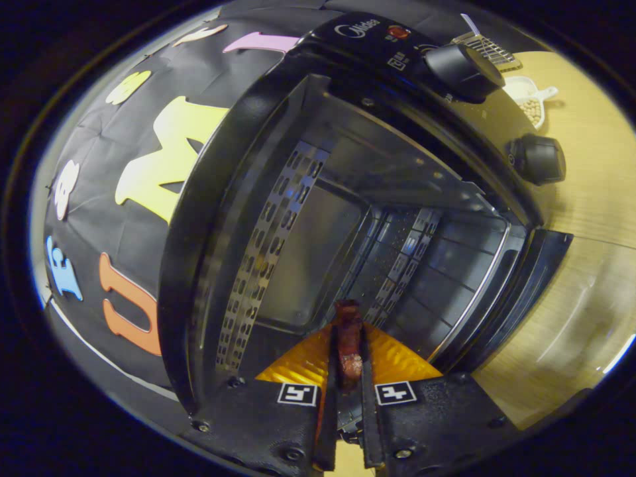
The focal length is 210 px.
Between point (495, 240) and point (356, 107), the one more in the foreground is point (356, 107).
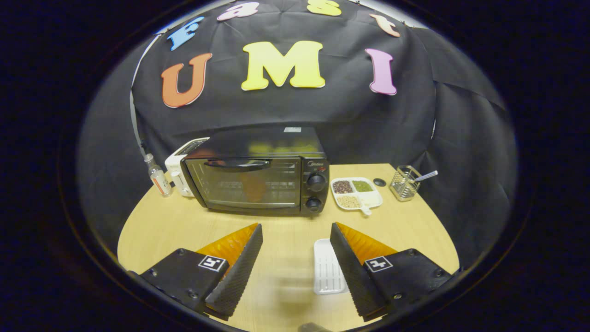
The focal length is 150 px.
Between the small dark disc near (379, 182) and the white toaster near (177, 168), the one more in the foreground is the white toaster.
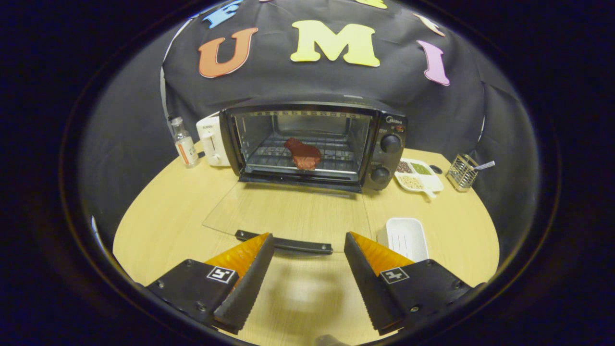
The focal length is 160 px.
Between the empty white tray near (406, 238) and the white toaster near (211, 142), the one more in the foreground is the empty white tray.
